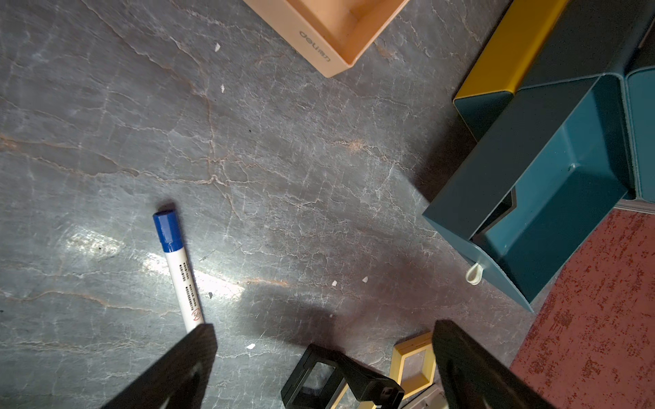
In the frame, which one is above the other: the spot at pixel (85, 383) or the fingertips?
the fingertips
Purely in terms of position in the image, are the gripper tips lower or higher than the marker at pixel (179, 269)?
lower
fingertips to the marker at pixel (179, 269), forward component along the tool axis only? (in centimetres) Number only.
9.1
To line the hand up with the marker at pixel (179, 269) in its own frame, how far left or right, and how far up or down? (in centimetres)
12.6 left; 5.0 down
